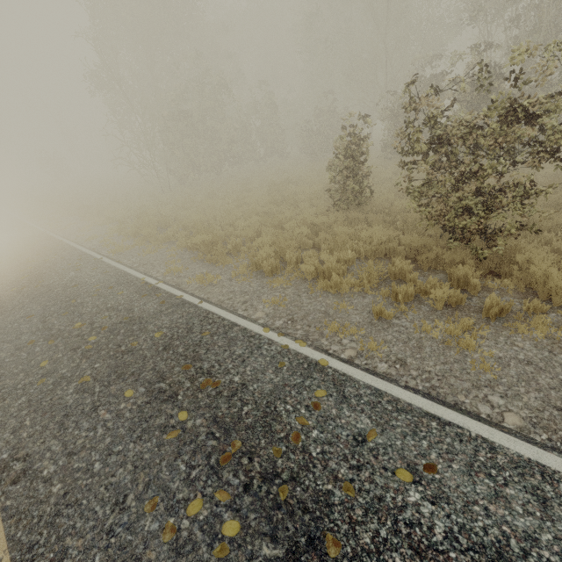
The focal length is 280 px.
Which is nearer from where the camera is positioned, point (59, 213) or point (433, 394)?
point (433, 394)

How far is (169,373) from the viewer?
4223mm

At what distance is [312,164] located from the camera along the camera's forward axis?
20562 mm

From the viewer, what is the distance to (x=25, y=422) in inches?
148

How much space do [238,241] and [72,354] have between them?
495cm

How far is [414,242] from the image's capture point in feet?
22.8

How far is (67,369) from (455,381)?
586 cm

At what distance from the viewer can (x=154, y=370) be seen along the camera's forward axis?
14.2ft

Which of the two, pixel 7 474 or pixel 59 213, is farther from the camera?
pixel 59 213

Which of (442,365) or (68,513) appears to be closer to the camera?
(68,513)

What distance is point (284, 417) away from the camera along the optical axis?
11.0 feet

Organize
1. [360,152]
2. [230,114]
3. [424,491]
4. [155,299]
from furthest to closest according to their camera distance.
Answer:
[230,114], [360,152], [155,299], [424,491]

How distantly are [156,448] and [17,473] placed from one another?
61.8 inches

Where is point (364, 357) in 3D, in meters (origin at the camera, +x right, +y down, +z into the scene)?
(1.26, 1.15, 4.21)

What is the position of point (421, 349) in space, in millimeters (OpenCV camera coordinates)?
(2113, 1026, 4238)

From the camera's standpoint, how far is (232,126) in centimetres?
2033

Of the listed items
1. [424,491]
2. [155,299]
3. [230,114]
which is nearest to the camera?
[424,491]

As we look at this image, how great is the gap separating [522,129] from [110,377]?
7.17 meters

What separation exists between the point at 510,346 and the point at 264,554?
4.06 m

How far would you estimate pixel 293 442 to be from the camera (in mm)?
3041

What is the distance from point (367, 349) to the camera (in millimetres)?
4348

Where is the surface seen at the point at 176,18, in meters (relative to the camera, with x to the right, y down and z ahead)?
(-7.61, -19.25, 20.56)
